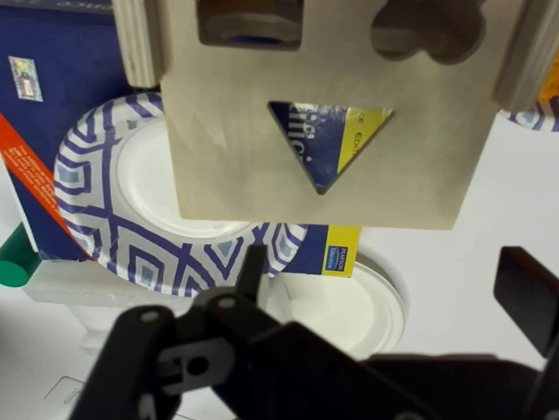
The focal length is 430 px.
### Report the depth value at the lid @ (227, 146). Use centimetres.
It's 17.4 centimetres away.

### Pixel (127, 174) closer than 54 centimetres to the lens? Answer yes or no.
Yes.

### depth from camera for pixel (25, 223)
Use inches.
Roughly 12.6 inches.

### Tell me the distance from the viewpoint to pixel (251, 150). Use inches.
About 6.9 inches from the camera.

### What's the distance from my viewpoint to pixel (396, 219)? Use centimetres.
19.5 centimetres or so.

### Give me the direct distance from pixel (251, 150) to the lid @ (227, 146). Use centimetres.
About 1.0 centimetres, straight-line.

